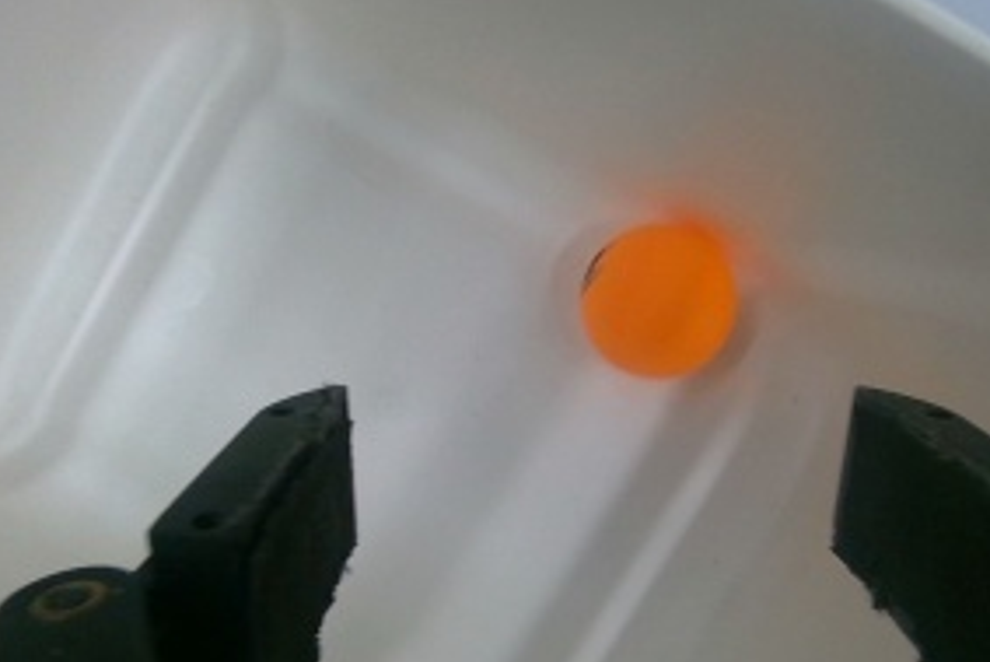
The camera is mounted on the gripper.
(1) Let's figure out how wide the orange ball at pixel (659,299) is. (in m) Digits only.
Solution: 0.041
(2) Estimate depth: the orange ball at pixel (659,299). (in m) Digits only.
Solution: 0.202
